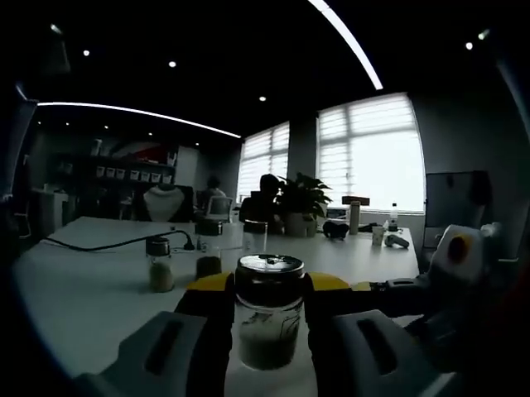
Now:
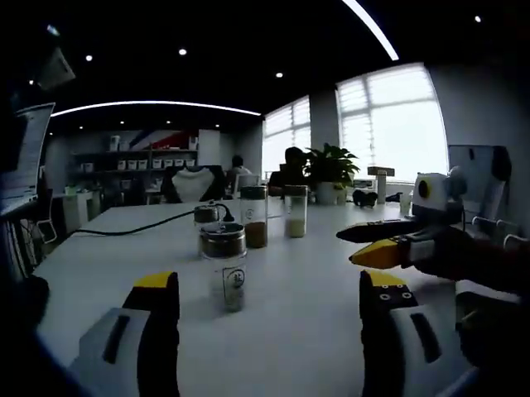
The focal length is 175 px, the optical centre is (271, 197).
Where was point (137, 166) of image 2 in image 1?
[114, 175]
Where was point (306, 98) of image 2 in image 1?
[287, 124]
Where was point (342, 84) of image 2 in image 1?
[323, 112]
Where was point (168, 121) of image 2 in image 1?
[150, 133]
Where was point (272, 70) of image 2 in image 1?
[256, 94]
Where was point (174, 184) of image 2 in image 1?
[145, 201]
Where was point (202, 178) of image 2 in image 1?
[173, 198]
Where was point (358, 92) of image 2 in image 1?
[338, 120]
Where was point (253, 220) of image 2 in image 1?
[208, 254]
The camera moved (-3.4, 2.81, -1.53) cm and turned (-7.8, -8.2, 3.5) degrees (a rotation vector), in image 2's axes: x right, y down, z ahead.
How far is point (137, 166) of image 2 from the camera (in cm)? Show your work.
Same point in image 1: (114, 175)
Lens distortion: too large to triangulate
Depth ≈ 363.8 cm
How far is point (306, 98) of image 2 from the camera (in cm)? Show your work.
Same point in image 1: (287, 124)
Lens distortion: too large to triangulate
Depth ≈ 308.1 cm
